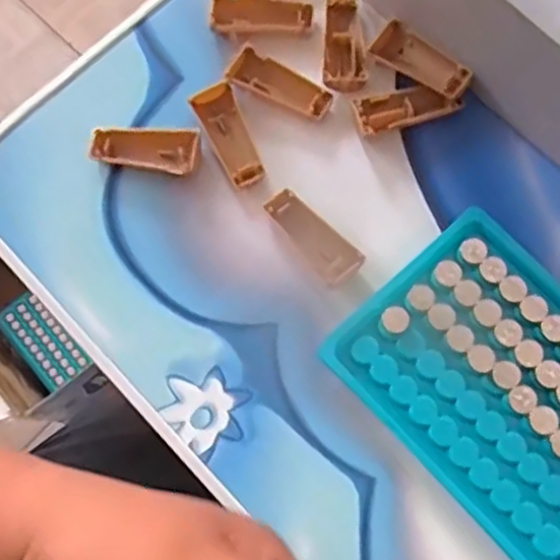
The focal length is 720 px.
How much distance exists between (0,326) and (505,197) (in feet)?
2.102

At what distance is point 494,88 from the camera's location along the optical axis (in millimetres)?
327

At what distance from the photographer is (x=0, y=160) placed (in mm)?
350

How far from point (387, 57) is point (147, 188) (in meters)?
0.130

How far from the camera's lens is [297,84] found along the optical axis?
13.44 inches

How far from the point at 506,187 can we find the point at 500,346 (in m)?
0.077

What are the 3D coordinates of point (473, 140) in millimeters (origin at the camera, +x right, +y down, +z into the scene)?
(90, -65, 332)

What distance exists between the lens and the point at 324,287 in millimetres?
316

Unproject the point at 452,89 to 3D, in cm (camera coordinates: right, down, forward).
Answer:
(7.8, -8.6, 32.4)

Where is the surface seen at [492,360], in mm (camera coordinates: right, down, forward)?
(88, 33, 293)

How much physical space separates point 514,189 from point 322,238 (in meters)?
0.091

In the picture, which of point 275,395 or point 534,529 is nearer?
point 534,529

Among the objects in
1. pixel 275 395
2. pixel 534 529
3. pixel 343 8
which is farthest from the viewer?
pixel 343 8

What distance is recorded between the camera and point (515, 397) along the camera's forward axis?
0.289m

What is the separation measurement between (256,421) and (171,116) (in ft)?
0.503

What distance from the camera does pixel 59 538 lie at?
0.229m

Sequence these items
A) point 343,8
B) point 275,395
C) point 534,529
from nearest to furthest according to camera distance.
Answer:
point 534,529 → point 275,395 → point 343,8

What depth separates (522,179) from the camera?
0.326 m

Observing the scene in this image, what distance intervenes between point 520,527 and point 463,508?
0.075 ft

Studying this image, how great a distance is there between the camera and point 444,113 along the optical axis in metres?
0.328

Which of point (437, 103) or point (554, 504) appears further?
point (437, 103)

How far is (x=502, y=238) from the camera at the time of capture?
309mm

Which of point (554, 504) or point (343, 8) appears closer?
point (554, 504)
